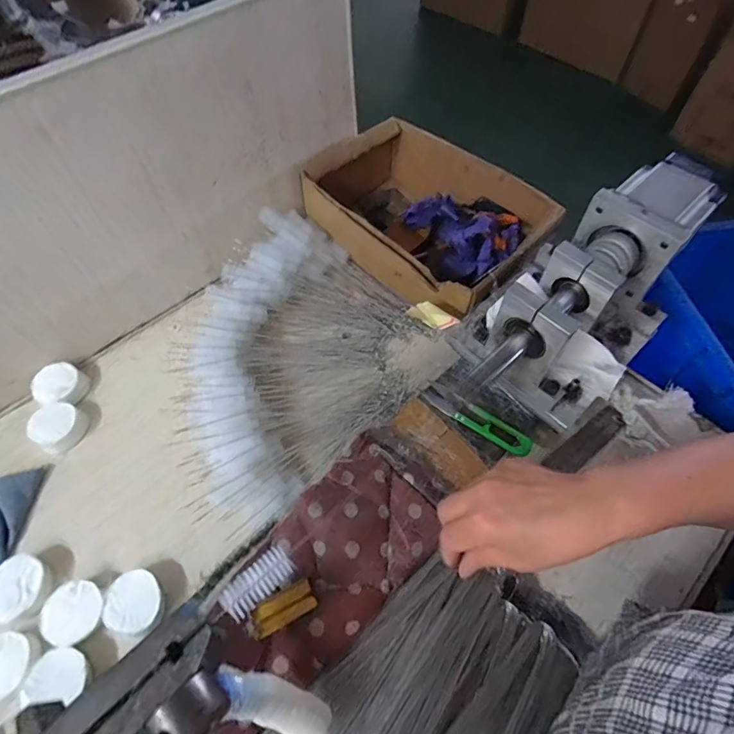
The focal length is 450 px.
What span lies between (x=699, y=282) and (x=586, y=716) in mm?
739

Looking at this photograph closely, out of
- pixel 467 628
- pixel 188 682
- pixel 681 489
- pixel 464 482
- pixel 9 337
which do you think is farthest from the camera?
pixel 9 337

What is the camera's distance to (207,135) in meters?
0.475

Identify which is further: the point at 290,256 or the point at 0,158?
the point at 290,256

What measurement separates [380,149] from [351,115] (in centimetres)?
7.4

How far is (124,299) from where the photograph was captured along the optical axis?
527 millimetres

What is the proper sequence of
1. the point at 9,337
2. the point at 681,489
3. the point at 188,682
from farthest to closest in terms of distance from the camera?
the point at 9,337 → the point at 681,489 → the point at 188,682

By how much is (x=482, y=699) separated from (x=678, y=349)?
20.67 inches

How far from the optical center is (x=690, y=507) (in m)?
0.297

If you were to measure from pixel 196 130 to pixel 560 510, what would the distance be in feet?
1.574

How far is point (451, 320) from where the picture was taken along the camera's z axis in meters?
0.470

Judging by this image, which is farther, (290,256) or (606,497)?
(290,256)

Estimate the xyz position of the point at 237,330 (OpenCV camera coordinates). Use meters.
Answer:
(-0.143, -0.041, 0.499)

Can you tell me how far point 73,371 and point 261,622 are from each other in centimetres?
34.9

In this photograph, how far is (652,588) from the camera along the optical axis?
40.9cm

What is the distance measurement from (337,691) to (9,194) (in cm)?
48.5

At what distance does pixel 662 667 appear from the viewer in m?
0.229

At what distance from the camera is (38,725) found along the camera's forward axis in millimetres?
231

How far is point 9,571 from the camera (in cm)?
39.3

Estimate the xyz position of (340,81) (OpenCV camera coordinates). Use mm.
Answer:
(-33, -349, 555)

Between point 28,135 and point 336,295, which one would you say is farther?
point 336,295

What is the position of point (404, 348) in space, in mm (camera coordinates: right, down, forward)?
(45, -22, 546)

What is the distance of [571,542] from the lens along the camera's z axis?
30.0 cm
